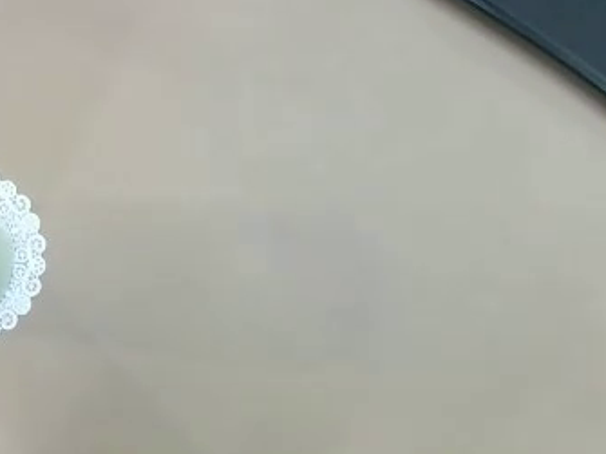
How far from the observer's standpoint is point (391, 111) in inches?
14.36

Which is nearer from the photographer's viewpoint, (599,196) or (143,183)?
(143,183)

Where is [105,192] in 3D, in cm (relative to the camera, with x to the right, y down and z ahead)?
(-10.5, -1.9, 34.0)

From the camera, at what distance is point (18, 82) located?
335 mm

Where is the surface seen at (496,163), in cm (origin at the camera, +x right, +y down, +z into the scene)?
(11.4, -3.8, 37.4)

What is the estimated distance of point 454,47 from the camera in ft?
1.22

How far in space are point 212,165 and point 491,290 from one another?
0.17 m

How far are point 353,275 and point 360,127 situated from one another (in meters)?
0.08

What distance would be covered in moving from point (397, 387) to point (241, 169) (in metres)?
0.15

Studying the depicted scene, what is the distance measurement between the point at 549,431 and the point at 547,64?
22.6 centimetres

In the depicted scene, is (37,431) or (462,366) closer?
(37,431)

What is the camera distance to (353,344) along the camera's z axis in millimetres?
358

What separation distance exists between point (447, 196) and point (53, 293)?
0.740 ft

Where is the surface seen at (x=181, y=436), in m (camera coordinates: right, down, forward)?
(-0.066, 0.115, 0.342)

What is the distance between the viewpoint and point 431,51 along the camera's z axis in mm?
370

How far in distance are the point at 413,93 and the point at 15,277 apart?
9.61 inches

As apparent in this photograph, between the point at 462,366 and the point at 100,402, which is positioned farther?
the point at 462,366

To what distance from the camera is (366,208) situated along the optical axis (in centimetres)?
36.1

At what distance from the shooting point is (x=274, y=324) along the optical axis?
1.154 ft

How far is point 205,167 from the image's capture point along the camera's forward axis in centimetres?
34.9

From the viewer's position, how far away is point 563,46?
0.38 m
